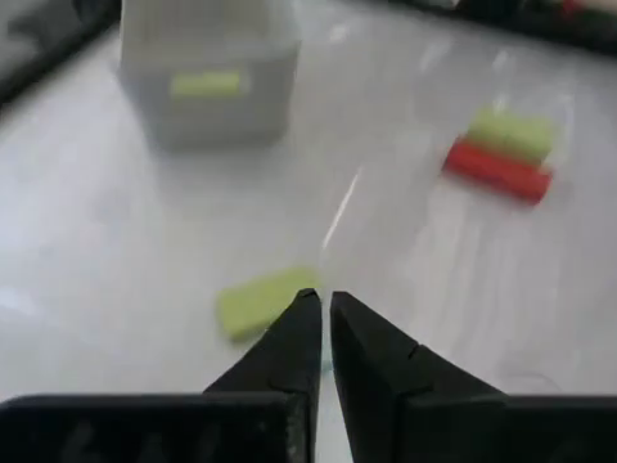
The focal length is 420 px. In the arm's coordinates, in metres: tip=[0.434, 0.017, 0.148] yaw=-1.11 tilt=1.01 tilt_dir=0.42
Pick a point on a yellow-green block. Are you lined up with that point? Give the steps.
Yellow-green block: pixel (265, 302)
Where the gripper would land, going straight down: (294, 430)
Offset right in the image: about -0.016 m
Offset up in the image: about 0.068 m
Image right, in the arm's axes = (cos(yaw), sin(yaw)) = (cos(-1.11), sin(-1.11)) = (0.445, -0.896)
Image up, in the arm's axes = (-sin(yaw), cos(yaw)) = (0.896, 0.445)
Move = offset right * image right + offset up * image up = -0.016 * (0.445, -0.896) + 0.068 * (0.896, 0.445) = (0.054, 0.045) m
Goal = tip + move = (0.434, 0.017) + (0.054, 0.045) = (0.488, 0.062) m
Length of the move = sqrt(0.054^2 + 0.045^2) = 0.070 m
Lined up (within 0.02 m)? 0.070 >= 0.02, so no
